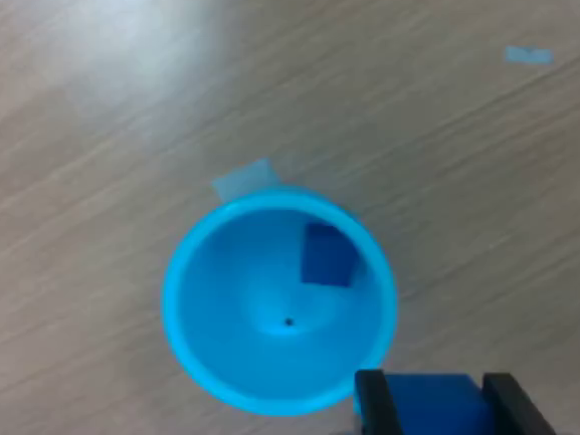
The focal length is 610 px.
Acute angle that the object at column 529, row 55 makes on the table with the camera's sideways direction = 6 deg
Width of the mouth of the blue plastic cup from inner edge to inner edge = 3.6 inches
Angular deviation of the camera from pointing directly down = 12 deg
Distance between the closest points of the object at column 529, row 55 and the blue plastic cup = 4.5 inches
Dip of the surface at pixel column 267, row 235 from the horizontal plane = 7 deg
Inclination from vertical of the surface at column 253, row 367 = 1 deg
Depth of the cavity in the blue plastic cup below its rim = 2.9 inches
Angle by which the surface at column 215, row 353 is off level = 86 deg
